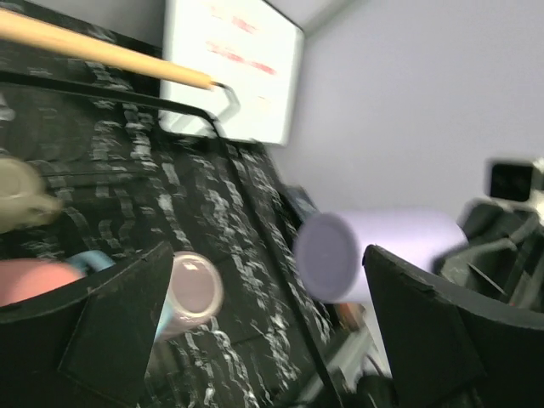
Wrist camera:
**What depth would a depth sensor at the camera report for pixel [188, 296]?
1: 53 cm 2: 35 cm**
2

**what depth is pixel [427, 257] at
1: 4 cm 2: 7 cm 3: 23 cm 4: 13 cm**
3

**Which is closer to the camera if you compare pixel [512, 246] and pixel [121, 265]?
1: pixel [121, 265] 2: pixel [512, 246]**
1

